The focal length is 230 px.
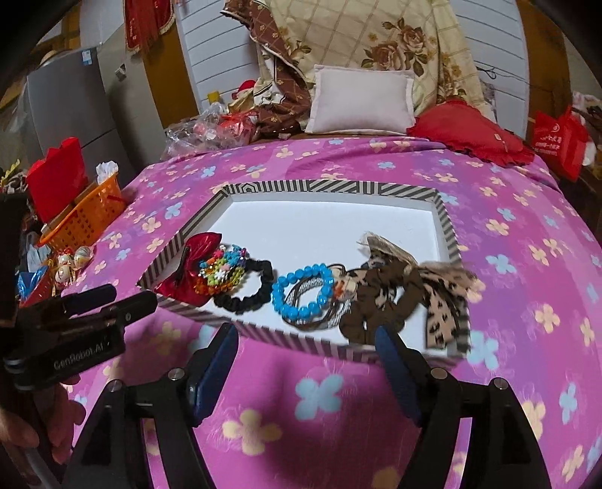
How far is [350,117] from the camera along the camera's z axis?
0.698 m

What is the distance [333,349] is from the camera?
154 millimetres

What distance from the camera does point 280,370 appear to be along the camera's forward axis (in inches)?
6.85

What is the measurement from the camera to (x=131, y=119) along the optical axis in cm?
108.6

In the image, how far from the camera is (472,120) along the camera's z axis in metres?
0.449

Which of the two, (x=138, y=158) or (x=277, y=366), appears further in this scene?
(x=138, y=158)

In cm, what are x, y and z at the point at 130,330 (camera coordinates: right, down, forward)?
(-21.3, 7.8, 22.1)

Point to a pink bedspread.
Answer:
(507, 240)

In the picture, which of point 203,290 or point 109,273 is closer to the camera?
point 203,290

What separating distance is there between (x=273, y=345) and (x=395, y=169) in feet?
1.269

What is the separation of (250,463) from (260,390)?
2.44 inches

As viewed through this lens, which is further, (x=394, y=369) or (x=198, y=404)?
(x=394, y=369)

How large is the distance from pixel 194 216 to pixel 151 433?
0.925 feet

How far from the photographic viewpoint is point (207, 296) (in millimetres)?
231

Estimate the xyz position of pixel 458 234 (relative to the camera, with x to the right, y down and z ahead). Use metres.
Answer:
(0.199, -0.042, 0.248)

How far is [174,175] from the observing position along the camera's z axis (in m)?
0.622

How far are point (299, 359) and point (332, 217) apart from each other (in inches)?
7.53

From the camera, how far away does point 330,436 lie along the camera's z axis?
0.428 ft
